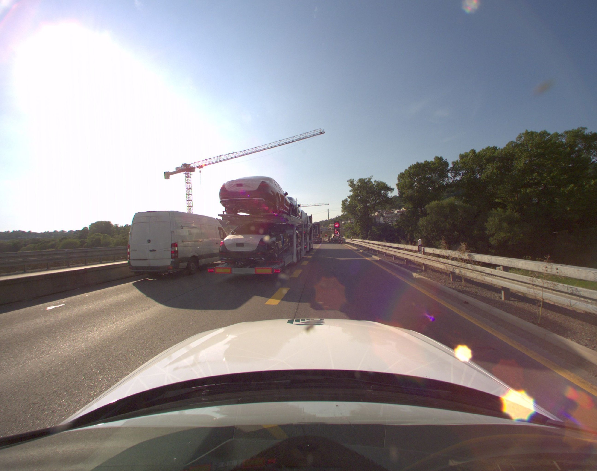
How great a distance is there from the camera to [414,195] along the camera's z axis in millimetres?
68494

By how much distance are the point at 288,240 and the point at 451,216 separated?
6006 centimetres

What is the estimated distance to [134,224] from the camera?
780 cm

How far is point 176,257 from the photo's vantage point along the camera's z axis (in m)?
8.30

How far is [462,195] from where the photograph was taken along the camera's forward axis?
63340 millimetres

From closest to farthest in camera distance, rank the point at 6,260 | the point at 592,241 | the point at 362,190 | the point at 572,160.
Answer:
the point at 6,260 < the point at 592,241 < the point at 572,160 < the point at 362,190

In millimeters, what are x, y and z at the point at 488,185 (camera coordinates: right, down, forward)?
(48736, -12586, 58460)

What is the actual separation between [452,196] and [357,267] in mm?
58881

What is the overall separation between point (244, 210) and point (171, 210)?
2788 millimetres

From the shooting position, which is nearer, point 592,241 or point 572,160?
point 592,241

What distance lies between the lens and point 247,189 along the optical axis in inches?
274

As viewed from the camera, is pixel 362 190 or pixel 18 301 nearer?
pixel 18 301

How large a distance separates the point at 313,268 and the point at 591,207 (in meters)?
71.7

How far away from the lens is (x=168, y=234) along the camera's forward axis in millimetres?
7956

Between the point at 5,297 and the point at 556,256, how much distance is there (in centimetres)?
7453

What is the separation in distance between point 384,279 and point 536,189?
6467cm

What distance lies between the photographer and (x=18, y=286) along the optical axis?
572 centimetres

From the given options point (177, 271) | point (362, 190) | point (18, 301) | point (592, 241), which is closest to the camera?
point (18, 301)

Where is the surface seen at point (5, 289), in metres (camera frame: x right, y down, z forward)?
(-7.32, 1.35, 5.49)

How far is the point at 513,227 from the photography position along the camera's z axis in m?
47.4

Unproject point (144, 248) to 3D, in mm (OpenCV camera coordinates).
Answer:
(-5447, 491, 7706)

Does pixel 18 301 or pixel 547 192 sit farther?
pixel 547 192

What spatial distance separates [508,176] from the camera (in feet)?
178
